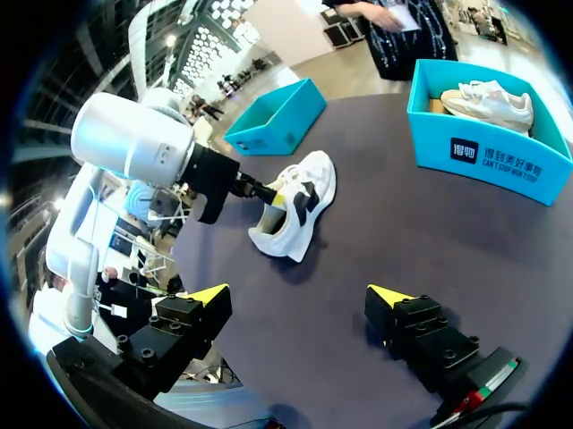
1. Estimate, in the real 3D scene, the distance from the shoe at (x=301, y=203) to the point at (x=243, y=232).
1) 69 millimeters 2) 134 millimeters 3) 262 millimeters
3
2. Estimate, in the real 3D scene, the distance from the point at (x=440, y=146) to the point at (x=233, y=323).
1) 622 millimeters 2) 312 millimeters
1
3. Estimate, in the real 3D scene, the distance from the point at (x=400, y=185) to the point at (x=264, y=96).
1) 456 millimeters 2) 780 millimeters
2
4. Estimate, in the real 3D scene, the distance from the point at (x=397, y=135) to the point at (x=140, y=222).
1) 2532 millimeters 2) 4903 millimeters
2
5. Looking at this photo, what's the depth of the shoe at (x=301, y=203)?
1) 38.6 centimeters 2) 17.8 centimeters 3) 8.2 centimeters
1
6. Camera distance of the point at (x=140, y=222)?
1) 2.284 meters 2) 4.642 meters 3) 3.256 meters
3
